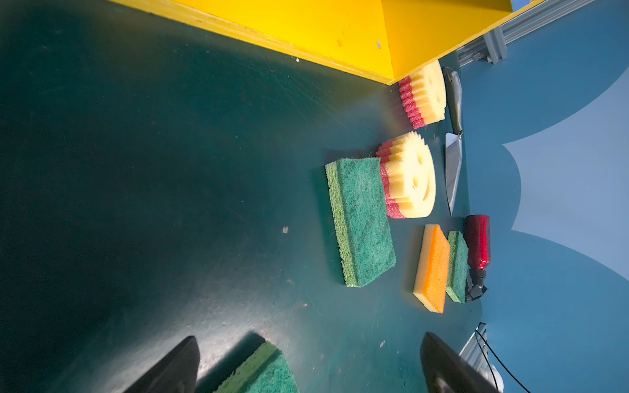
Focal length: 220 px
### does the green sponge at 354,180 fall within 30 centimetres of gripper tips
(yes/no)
yes

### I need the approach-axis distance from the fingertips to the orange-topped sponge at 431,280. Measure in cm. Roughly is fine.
19 centimetres in the pointing direction.

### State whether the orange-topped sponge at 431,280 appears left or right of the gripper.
Looks like right.

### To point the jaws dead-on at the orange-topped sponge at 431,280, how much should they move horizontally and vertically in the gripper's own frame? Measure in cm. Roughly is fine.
Shift 18 centimetres to the right and 14 centimetres down.

